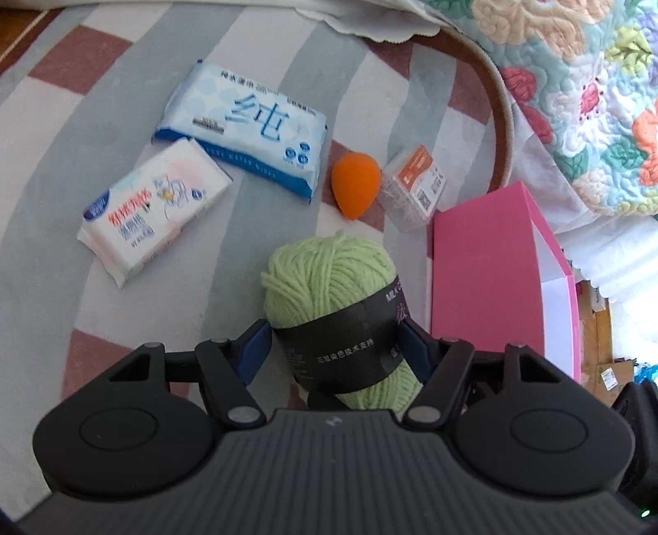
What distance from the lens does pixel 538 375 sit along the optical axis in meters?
0.07

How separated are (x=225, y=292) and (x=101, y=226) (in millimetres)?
83

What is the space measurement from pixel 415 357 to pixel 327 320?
0.141 feet

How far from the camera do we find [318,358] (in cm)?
13.9

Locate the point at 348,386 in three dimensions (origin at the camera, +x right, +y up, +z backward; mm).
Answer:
(8, -63, -138)

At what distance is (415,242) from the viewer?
301 millimetres

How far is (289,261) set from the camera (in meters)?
0.15

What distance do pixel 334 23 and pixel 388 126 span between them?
130 millimetres

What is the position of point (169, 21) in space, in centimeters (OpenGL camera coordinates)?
(-14.1, 20.2, -18.0)

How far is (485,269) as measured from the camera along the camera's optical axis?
0.25 metres

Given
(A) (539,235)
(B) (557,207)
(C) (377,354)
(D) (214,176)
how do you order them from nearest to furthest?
(C) (377,354)
(D) (214,176)
(A) (539,235)
(B) (557,207)

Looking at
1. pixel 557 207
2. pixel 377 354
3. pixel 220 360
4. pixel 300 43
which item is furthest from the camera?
pixel 557 207

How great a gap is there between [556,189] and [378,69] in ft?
0.91

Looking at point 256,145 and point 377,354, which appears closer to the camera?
point 377,354

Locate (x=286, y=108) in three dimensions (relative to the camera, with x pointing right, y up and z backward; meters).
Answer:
(-0.034, 0.109, -0.213)

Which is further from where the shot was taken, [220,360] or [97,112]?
[97,112]

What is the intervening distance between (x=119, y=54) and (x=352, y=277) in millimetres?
239

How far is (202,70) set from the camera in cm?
18.1

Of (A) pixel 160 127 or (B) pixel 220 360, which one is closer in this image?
(B) pixel 220 360

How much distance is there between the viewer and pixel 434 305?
288 millimetres

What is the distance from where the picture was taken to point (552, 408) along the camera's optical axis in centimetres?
5.2

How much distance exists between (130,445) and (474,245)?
293mm

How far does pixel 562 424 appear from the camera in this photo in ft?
0.15
